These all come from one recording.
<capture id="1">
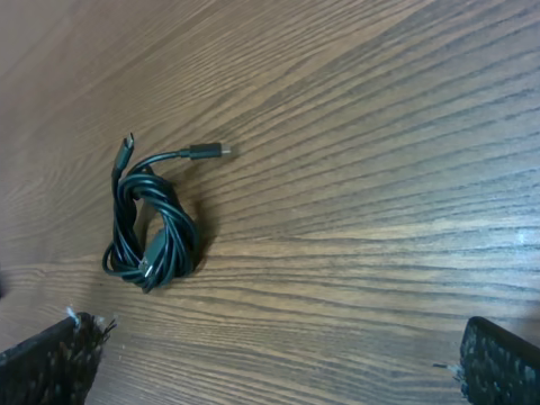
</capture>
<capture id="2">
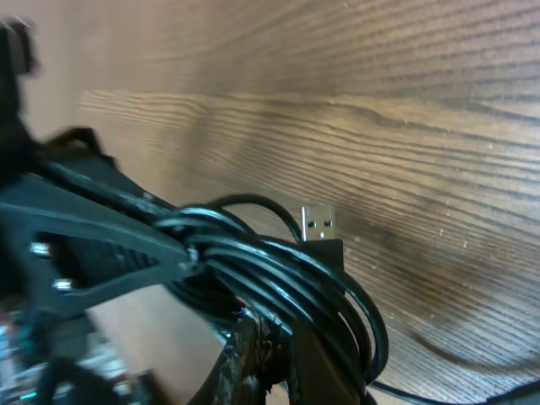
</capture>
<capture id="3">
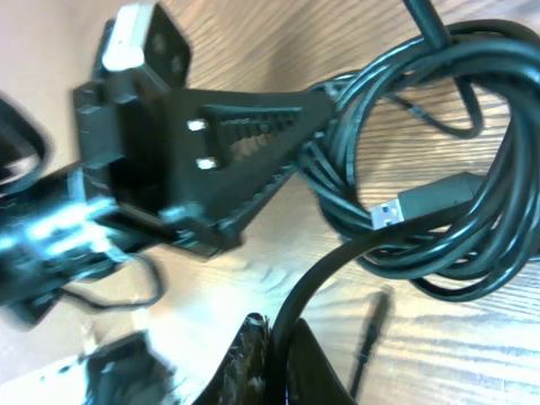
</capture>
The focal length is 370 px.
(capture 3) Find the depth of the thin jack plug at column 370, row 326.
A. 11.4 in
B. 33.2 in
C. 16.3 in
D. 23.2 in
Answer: A
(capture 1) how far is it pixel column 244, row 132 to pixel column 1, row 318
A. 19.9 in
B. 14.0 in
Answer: A
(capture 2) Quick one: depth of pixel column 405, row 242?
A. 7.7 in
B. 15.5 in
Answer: A
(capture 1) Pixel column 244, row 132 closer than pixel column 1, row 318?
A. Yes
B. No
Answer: A
